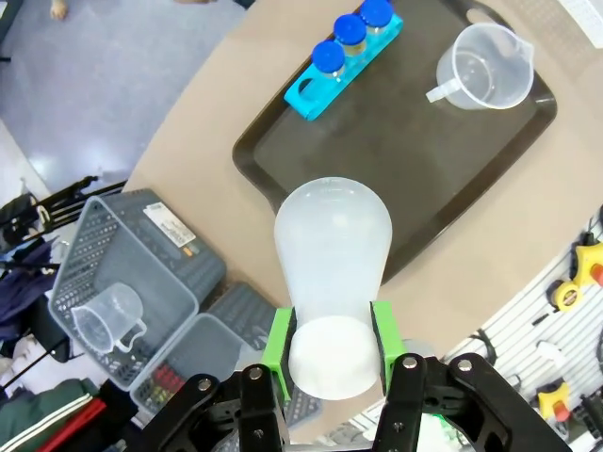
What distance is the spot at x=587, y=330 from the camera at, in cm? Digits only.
58.3
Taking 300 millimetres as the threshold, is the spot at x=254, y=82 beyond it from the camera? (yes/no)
Yes
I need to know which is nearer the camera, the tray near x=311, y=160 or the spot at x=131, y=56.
tray near x=311, y=160
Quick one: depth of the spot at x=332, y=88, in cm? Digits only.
38.3
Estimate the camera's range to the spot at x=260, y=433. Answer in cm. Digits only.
7.8
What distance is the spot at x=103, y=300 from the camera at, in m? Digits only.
0.523
